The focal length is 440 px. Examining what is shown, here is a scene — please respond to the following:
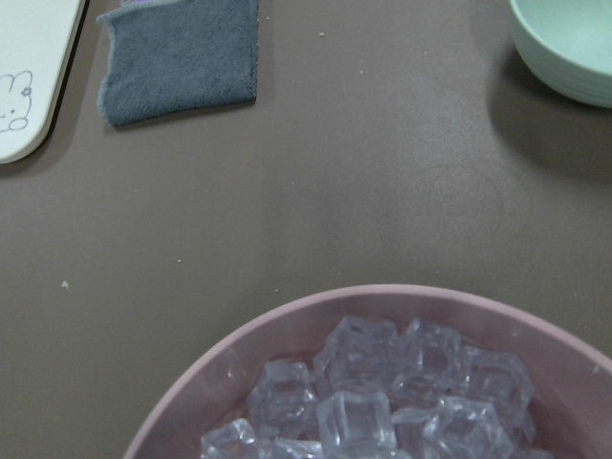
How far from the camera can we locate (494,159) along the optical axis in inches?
10.58

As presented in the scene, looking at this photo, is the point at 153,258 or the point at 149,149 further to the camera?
the point at 149,149

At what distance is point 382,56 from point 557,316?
0.203 metres

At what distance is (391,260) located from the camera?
260 millimetres

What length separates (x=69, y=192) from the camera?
33.1 cm

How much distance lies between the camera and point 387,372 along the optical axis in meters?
0.164

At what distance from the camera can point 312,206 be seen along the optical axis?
0.284m

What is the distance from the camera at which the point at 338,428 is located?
16.3 cm

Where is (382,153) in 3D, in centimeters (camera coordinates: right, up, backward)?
(4.8, 4.8, -28.7)

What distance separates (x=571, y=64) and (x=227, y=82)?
21.7 cm

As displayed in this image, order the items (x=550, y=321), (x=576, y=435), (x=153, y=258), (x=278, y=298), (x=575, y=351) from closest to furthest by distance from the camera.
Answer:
(x=575, y=351), (x=576, y=435), (x=550, y=321), (x=278, y=298), (x=153, y=258)

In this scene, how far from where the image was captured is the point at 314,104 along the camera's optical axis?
0.313 m

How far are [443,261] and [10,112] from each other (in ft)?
1.213

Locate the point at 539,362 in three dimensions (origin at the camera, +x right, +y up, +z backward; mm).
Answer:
(82, -47, -155)

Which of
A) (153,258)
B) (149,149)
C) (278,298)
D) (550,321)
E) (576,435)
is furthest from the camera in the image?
(149,149)

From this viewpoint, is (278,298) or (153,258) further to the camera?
(153,258)

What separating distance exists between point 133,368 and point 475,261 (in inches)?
8.38

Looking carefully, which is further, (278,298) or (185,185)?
(185,185)

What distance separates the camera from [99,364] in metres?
0.275

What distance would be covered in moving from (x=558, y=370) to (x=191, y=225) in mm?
226

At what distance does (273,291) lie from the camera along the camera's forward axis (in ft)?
0.882

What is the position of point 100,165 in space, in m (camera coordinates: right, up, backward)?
(-0.156, 0.047, -0.334)

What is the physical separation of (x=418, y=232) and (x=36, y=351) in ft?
0.839
